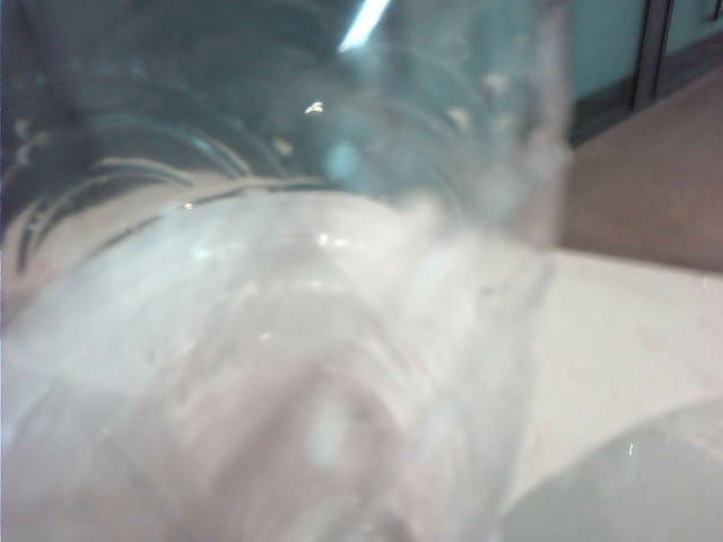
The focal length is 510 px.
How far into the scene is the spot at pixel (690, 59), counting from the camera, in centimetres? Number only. 325.8
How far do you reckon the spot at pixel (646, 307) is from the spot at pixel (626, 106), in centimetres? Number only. 307.8
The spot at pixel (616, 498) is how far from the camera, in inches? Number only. 7.3
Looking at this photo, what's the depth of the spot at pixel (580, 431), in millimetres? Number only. 212
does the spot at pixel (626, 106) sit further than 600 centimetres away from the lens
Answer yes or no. No.
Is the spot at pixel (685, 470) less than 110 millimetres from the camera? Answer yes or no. No.
